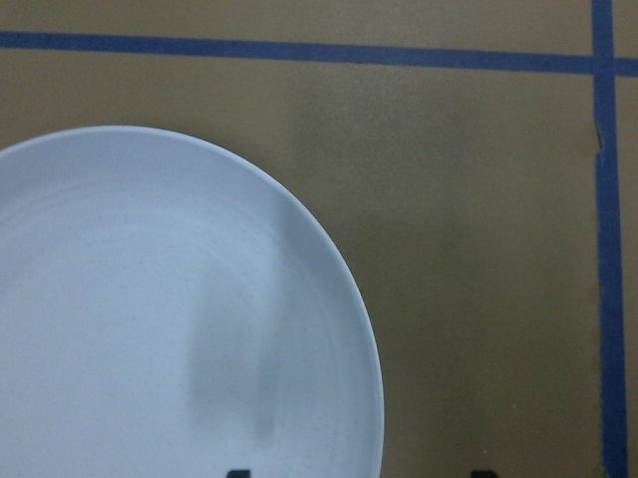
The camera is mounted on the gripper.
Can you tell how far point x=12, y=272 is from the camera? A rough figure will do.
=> 8 in
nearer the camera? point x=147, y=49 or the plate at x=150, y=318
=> The plate at x=150, y=318
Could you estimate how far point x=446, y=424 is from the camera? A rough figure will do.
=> 8 in
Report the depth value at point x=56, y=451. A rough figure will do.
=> 8 in
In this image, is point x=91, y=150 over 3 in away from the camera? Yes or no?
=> Yes
